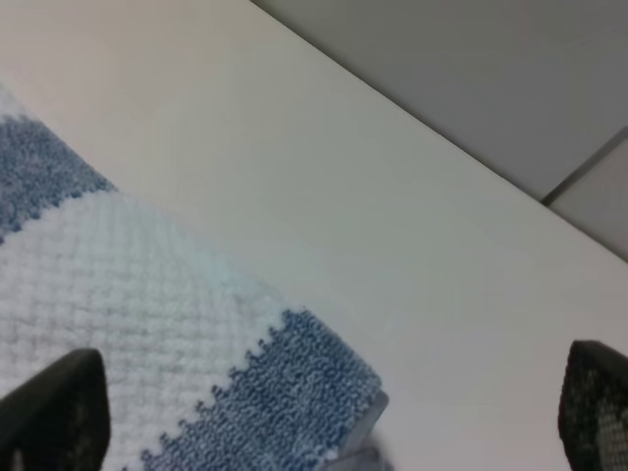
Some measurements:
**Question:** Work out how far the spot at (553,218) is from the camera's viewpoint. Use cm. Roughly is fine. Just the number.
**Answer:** 38

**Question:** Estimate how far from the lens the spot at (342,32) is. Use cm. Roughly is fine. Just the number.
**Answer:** 36

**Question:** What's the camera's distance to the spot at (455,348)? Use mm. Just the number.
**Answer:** 302

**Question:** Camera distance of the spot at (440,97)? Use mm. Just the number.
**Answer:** 362

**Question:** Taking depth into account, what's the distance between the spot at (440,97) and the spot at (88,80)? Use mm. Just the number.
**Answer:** 198

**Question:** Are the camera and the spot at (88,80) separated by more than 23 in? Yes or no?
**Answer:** no

